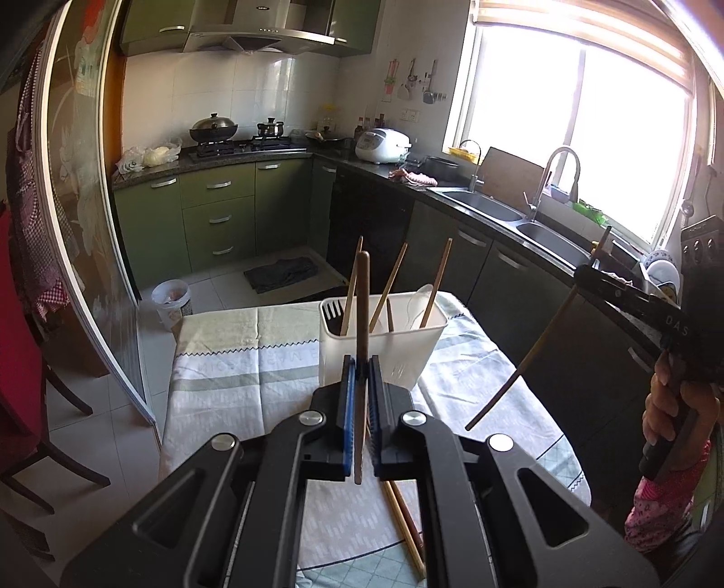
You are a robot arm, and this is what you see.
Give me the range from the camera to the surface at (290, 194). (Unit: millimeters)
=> 1697
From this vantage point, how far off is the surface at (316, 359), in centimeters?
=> 43.8
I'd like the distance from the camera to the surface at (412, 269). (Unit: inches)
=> 50.3
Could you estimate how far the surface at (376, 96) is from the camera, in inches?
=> 65.8
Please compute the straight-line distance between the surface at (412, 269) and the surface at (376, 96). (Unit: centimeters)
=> 142.0
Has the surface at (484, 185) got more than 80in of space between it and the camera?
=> No
